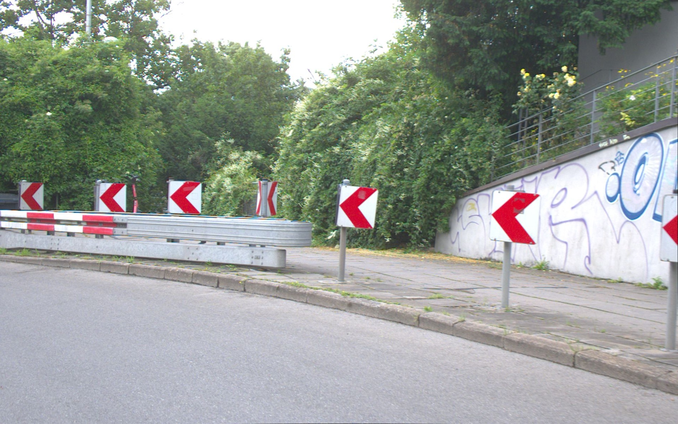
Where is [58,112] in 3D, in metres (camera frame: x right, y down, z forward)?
(-7.46, -2.54, 32.41)

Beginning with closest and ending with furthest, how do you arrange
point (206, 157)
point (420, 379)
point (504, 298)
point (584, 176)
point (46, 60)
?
point (420, 379) < point (504, 298) < point (584, 176) < point (46, 60) < point (206, 157)

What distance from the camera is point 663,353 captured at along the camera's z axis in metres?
9.53

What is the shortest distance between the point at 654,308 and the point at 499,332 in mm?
2225

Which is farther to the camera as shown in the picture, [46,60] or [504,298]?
[46,60]

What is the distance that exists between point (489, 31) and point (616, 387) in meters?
10.9

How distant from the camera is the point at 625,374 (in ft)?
28.7

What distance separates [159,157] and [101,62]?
11.0 feet

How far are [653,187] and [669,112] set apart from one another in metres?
1.10

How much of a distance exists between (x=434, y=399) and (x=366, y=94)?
15.3 meters

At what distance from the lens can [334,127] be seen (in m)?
23.1

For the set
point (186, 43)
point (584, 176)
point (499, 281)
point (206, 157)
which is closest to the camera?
point (499, 281)

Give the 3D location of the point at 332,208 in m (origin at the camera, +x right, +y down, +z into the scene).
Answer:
(-0.09, 0.01, 22.75)

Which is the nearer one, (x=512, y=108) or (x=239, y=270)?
(x=239, y=270)

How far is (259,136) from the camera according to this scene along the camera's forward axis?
37.5 m

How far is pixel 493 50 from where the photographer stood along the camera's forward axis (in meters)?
22.6

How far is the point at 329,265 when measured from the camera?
17.8m

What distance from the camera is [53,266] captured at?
759 inches

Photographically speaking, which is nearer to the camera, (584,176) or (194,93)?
(584,176)

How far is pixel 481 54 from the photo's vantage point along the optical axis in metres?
19.0

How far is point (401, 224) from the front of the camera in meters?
22.0

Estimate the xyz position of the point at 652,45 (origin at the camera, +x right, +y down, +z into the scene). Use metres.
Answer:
(5.15, -2.62, 19.73)

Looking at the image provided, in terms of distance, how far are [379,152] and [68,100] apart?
47.7ft
